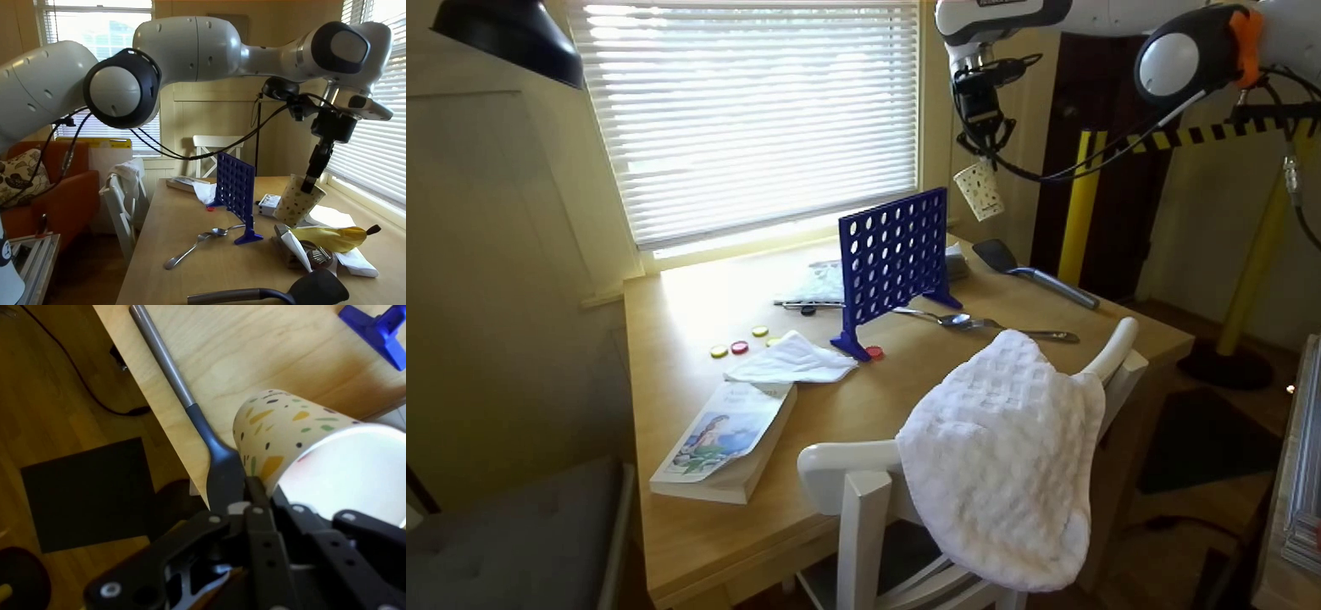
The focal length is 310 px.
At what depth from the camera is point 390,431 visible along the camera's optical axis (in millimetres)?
151

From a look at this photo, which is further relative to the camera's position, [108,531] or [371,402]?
[108,531]

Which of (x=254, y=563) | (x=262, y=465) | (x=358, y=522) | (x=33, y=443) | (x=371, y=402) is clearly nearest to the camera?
(x=254, y=563)

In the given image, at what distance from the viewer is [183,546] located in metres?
0.103

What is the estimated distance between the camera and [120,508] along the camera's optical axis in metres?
1.283

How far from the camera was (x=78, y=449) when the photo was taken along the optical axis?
1.306m

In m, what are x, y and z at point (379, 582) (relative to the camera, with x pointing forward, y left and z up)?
(0.078, -0.044, -0.032)

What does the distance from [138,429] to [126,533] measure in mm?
436

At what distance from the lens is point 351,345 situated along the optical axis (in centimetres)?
36.7

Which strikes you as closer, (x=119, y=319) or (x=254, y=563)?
(x=254, y=563)

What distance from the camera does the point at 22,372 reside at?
4.365 feet

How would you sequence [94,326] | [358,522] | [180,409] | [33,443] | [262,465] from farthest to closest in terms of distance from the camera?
[33,443]
[94,326]
[180,409]
[262,465]
[358,522]

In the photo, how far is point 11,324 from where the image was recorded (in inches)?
51.92

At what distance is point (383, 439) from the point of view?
0.538ft

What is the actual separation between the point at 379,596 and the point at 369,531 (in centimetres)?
4.2

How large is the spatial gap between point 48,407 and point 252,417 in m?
1.320

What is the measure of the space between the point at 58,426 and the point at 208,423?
1110 millimetres

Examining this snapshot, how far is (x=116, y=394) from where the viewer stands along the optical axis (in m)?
1.242

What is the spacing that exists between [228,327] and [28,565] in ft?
4.811

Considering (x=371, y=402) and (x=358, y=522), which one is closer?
(x=358, y=522)

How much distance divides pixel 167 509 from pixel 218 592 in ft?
3.672

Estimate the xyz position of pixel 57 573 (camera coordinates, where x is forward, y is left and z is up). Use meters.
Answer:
(1.403, 0.657, -0.524)

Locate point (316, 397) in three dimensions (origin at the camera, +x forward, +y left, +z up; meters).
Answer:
(0.381, -0.139, 0.074)
